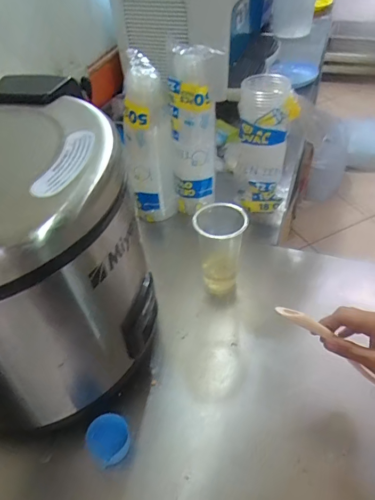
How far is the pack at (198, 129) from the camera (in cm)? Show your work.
Endpoints: (196, 44), (188, 214)
Physical size ~ 35.5 cm
Size in pixels = sqrt((196 - 188)**2 + (214 - 44)**2) = 170 px
Focal length ~ 390 px
Distance from the camera = focal length * physical size / size in pixels = 390 * 35.5 / 170 = 81.4 cm
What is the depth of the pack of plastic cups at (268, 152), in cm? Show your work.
Endpoints: (270, 73), (252, 213)
Physical size ~ 29.3 cm
Size in pixels = sqrt((270 - 252)**2 + (213 - 73)**2) = 141 px
Distance from the camera = focal length * physical size / size in pixels = 390 * 29.3 / 141 = 81.0 cm
